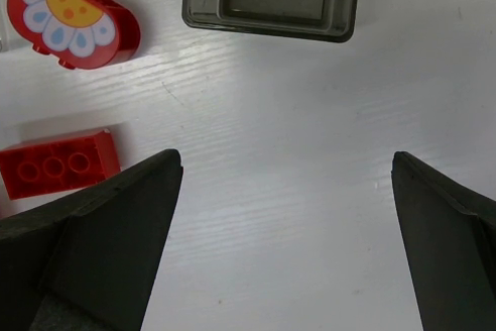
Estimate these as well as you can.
Query: Which way along the left-right axis of the frame is the hand from the red oval flower brick at <73, 20>?
Result: right
Query: Which side is the red oval flower brick at <73, 20> on compared to the grey-tinted container at <196, 12> in the image, right or left?
Result: left
